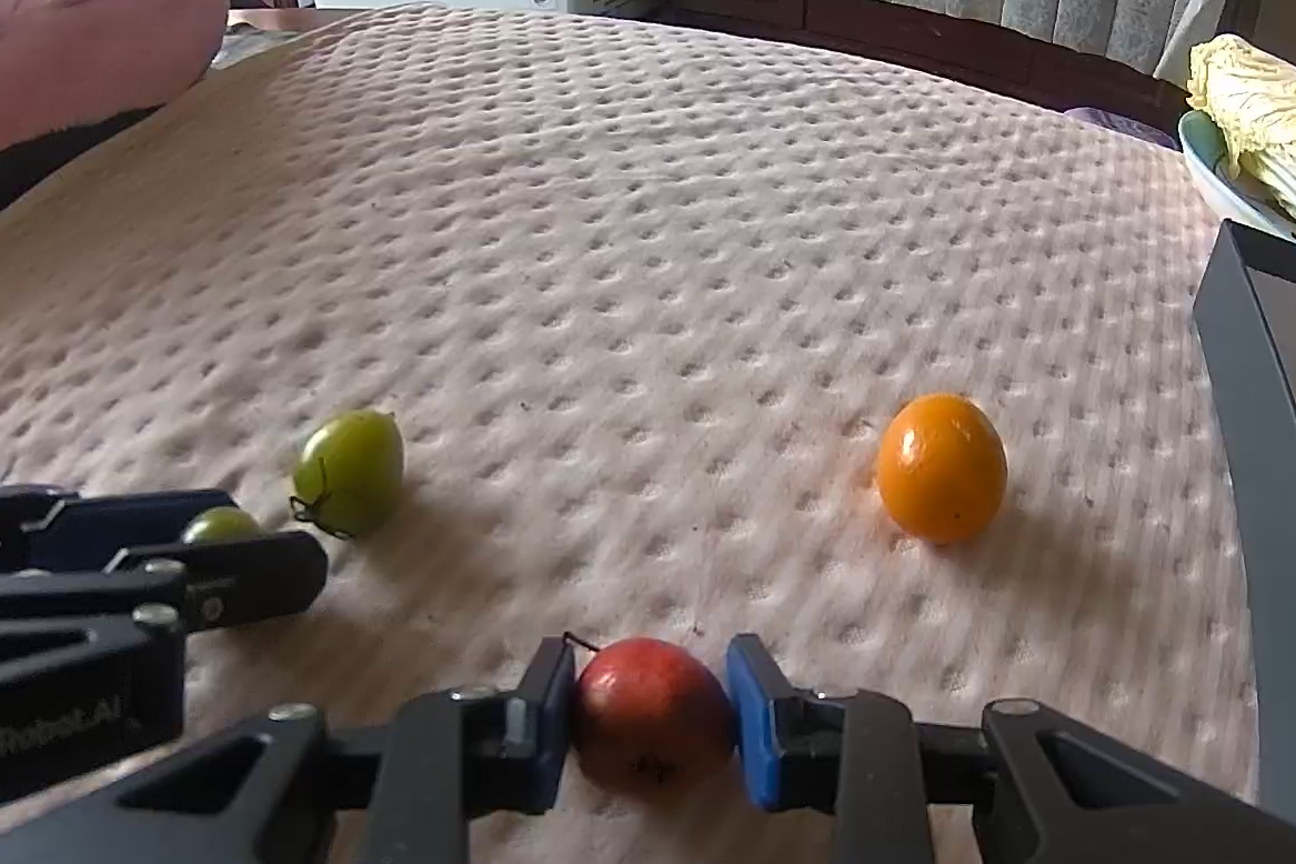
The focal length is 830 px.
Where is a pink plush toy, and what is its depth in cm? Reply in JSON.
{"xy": [22, 9], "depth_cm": 33.3}
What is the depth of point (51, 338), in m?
0.268
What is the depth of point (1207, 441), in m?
0.218
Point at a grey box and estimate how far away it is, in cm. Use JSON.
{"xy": [1283, 486], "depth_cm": 16.7}
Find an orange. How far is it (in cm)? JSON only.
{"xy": [943, 468], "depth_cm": 18.2}
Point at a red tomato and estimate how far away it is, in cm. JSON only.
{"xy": [655, 720], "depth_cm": 12.2}
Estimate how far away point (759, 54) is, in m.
0.441
